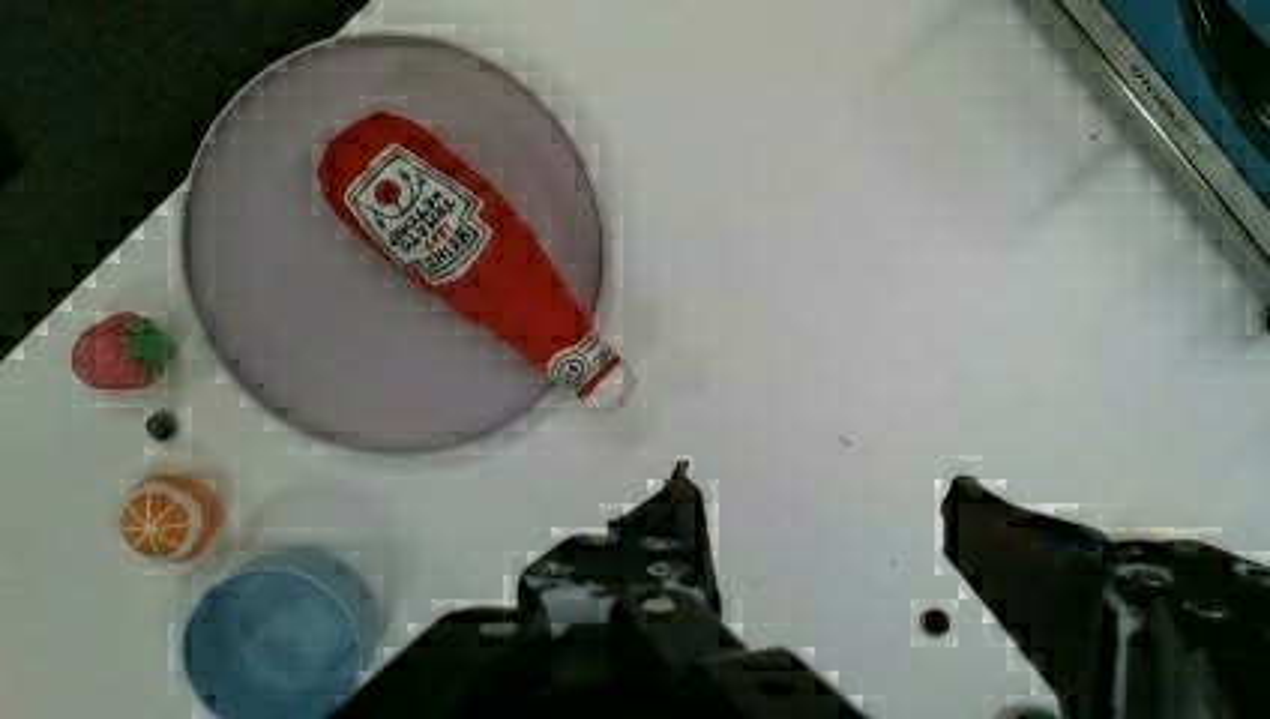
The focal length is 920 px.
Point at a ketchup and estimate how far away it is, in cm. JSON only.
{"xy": [462, 259], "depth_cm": 48.1}
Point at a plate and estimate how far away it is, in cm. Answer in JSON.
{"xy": [283, 372], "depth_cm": 52.8}
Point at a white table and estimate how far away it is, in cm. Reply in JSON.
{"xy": [837, 271], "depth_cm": 54.4}
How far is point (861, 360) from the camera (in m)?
0.543
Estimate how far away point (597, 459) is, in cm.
53.9
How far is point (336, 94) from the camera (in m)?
0.504
